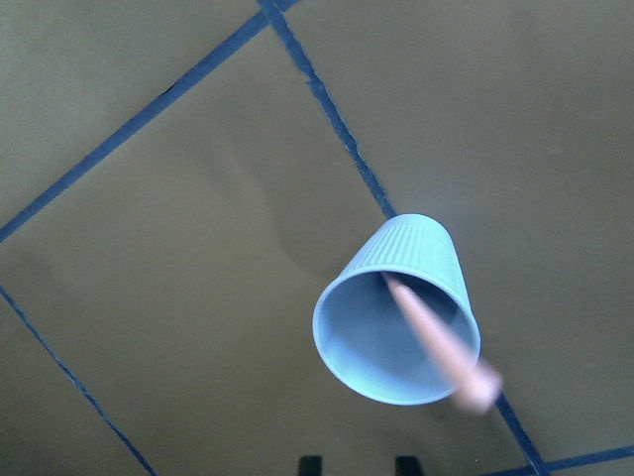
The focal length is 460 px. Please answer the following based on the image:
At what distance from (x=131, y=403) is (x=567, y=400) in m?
0.409

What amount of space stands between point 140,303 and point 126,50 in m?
0.218

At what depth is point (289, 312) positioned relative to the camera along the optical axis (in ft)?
1.232

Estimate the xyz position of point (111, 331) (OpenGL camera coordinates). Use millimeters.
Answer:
(-201, -92, -445)

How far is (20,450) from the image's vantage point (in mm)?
584

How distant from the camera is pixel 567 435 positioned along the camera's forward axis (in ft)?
1.133

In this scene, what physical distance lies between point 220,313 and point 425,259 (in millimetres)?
225

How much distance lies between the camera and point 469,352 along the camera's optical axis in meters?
0.230

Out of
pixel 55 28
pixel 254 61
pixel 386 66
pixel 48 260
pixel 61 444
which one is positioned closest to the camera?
pixel 386 66

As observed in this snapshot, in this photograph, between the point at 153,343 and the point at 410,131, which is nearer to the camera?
the point at 410,131

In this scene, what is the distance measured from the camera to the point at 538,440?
0.355 meters

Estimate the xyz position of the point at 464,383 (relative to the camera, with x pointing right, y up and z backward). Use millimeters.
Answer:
(72, -72, -226)

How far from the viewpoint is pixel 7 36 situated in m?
0.348

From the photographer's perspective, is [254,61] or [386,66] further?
[254,61]

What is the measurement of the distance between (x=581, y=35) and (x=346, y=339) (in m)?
0.211

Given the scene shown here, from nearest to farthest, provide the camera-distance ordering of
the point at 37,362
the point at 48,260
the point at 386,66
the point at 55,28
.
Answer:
the point at 386,66, the point at 55,28, the point at 48,260, the point at 37,362

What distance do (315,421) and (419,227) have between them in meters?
0.230

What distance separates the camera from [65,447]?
0.551m

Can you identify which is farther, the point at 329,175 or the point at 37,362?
the point at 37,362

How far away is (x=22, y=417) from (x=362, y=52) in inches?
22.73

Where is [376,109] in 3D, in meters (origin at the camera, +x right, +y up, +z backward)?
(0.037, 0.081, -0.292)

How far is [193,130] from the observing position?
0.335 metres

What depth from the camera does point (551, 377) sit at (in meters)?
0.330
